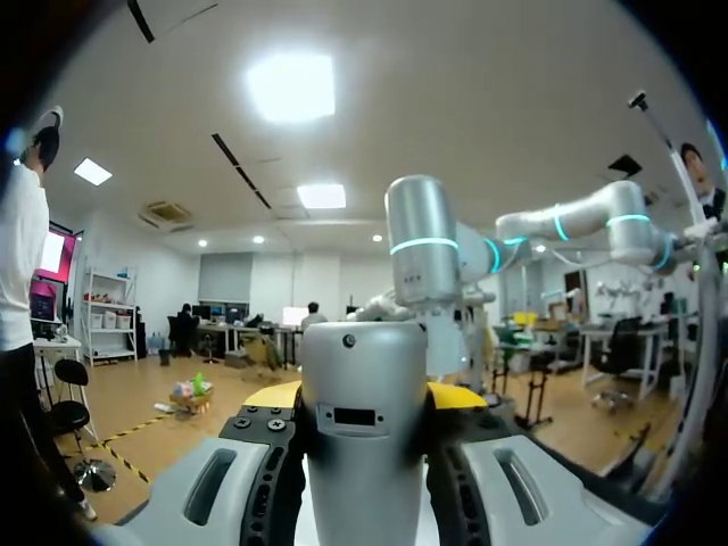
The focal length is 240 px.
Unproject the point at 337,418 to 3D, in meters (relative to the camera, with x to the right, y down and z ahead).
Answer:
(-0.011, 0.045, 0.071)

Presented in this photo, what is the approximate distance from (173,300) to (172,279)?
476 millimetres

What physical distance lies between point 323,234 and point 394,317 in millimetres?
3107

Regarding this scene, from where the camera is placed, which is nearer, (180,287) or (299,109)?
(299,109)

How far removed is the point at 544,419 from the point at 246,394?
130.50 inches

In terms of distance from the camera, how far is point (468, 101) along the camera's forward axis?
1.408m

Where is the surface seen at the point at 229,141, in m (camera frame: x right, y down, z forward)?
(-1.363, -1.358, 1.754)

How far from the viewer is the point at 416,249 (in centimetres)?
30.2

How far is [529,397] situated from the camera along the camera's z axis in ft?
4.922

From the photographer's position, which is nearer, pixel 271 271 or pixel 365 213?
pixel 365 213

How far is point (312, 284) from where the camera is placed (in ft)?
15.364

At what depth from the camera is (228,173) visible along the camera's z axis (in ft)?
7.449

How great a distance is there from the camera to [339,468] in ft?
0.219

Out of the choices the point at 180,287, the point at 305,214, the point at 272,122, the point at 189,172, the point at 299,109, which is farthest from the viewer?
the point at 180,287

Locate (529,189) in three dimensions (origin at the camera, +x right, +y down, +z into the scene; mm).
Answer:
(2140, -1237, 2545)

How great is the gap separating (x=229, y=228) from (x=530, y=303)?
5.872 meters

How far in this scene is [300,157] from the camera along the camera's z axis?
2.219m

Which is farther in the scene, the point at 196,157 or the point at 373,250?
the point at 373,250

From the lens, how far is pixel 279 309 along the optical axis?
4.601 metres

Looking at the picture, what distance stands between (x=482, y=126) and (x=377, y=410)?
237.3cm

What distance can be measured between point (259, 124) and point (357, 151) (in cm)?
101.7

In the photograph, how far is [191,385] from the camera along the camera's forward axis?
1.752 metres

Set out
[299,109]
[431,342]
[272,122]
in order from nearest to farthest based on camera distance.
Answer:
[431,342]
[299,109]
[272,122]
